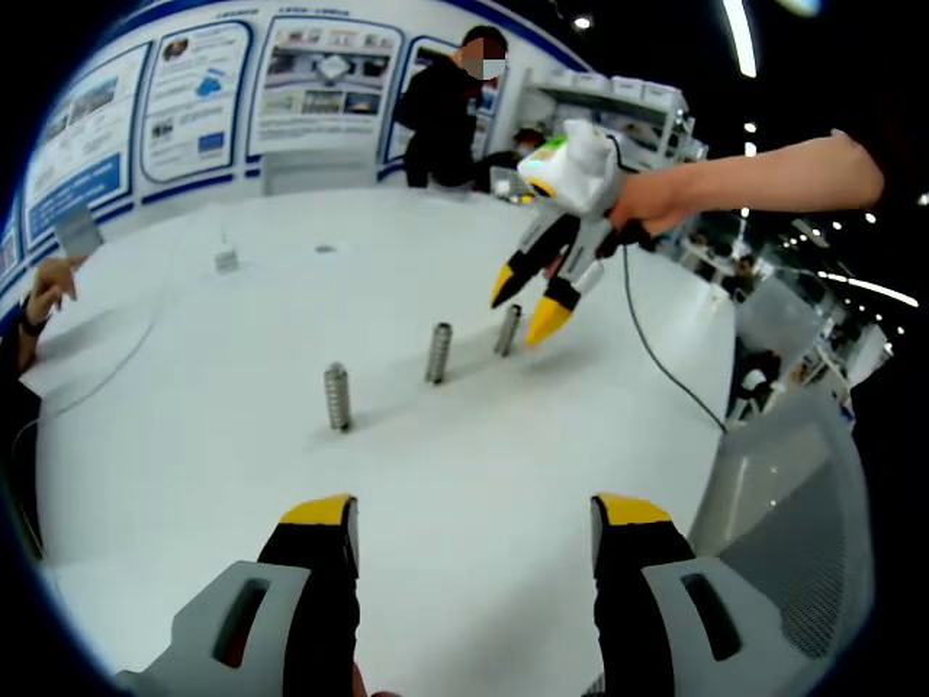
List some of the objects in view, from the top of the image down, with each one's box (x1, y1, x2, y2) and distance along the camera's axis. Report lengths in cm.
- gray mesh chair: [263, 150, 377, 196]; 77.1 cm
- small white box: [215, 247, 240, 274]; 31.9 cm
- metal spring: [494, 305, 523, 357]; 30.1 cm
- metal spring: [425, 322, 451, 385]; 24.1 cm
- metal spring: [324, 363, 351, 431]; 17.5 cm

